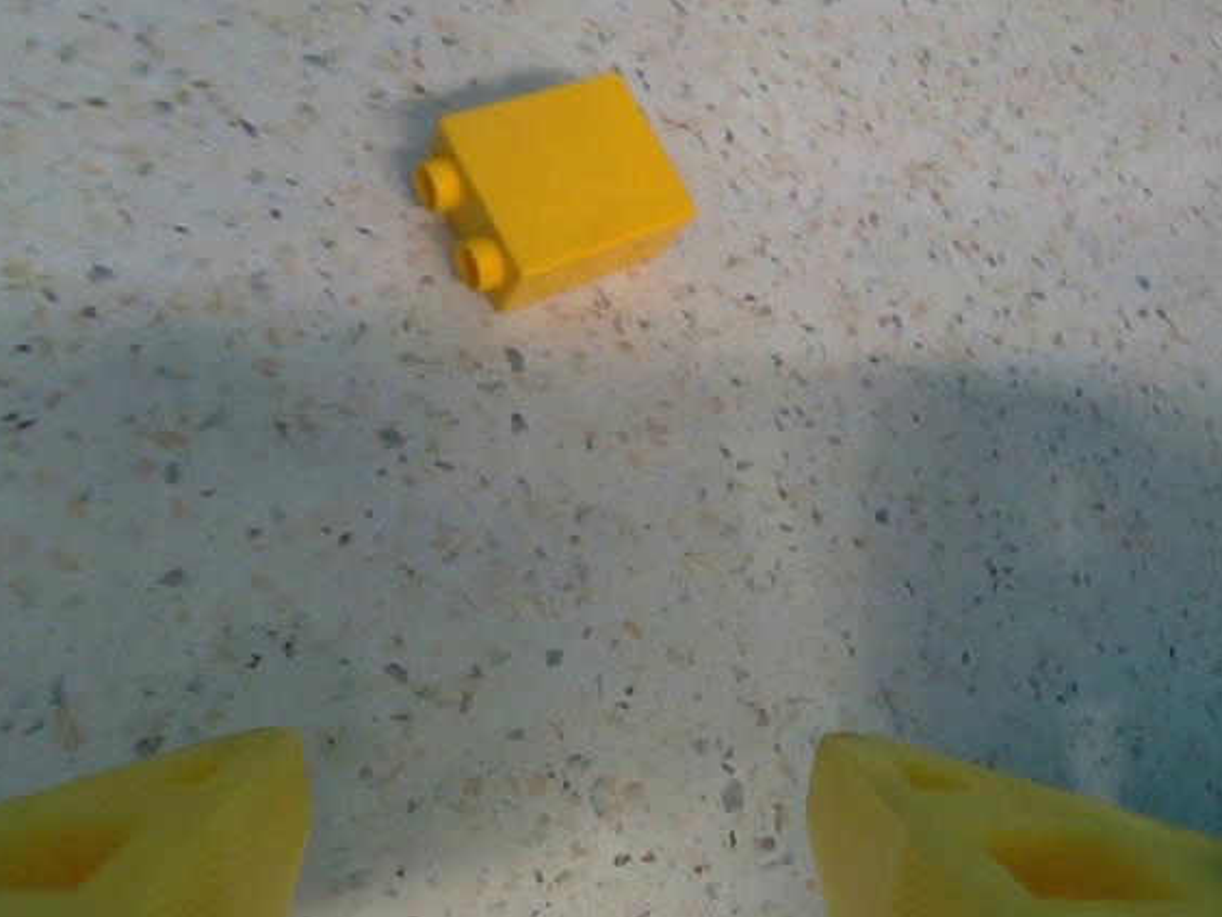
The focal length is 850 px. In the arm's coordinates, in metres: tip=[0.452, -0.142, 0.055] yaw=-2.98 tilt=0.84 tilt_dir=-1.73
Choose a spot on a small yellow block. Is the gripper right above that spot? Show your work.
Small yellow block: at (557, 189)
Spot straight below the gripper: (468, 764)
Offset right in the image ≈ 0.007 m
Offset up in the image ≈ 0.093 m
Image right, in the arm's axes = (cos(yaw), sin(yaw)) = (cos(-2.98), sin(-2.98)) = (-0.987, -0.161)
Image up, in the arm's axes = (-sin(yaw), cos(yaw)) = (0.161, -0.987)
Move = offset right · image right + offset up · image up = 0.007 · (-0.987, -0.161) + 0.093 · (0.161, -0.987) = (0.008, -0.093) m
New position = tip + move = (0.452, -0.142) + (0.008, -0.093) = (0.460, -0.235) m
Length of the move = √(0.008² + (-0.093)²) = 0.093 m
Lined up (within 0.02 m)? 0.093 ≥ 0.02, so no
